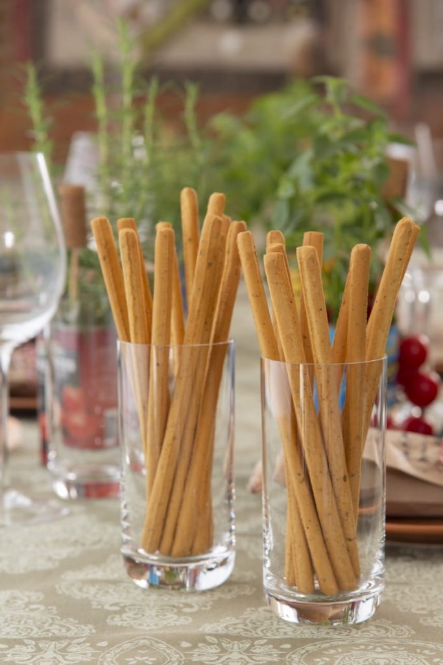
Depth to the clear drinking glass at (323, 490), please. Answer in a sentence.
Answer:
The clear drinking glass at (323, 490) lies at roughly 787 millimetres from the camera.
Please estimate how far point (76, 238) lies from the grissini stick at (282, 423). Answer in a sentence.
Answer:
The distance from point (76, 238) to the grissini stick at (282, 423) is 356 millimetres.
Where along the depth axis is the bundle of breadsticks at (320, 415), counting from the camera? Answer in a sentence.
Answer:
The camera's distance to the bundle of breadsticks at (320, 415) comes out to 784 millimetres.
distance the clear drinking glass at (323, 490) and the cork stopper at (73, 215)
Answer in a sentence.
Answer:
As the crow flies, the clear drinking glass at (323, 490) to the cork stopper at (73, 215) is 390 millimetres.
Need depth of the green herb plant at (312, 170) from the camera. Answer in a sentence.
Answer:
In camera coordinates, the green herb plant at (312, 170) has a depth of 1162 millimetres.
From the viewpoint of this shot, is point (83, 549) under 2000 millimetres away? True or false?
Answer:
true
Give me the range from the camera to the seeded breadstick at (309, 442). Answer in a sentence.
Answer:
The seeded breadstick at (309, 442) has a depth from the camera of 784 millimetres.
